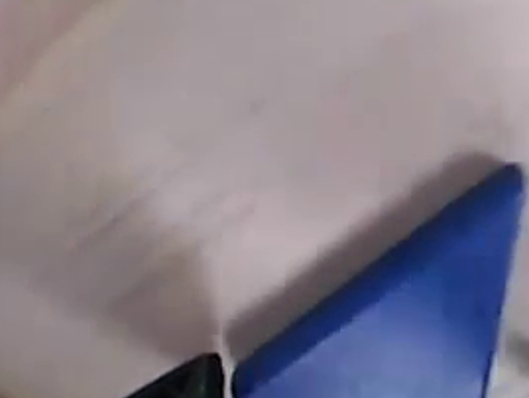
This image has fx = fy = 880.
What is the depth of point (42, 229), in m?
0.11
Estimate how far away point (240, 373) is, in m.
0.12
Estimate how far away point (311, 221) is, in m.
0.11
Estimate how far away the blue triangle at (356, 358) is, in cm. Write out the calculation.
Physical size ≈ 2.9 cm
Edge pixels: (269, 341), (489, 385)
Size in the image = √((489 - 269)² + (385 - 341)²) = 224 px
Distance = focal length × physical size / size in the image = 880 × 2.9 / 224 = 11.4 cm
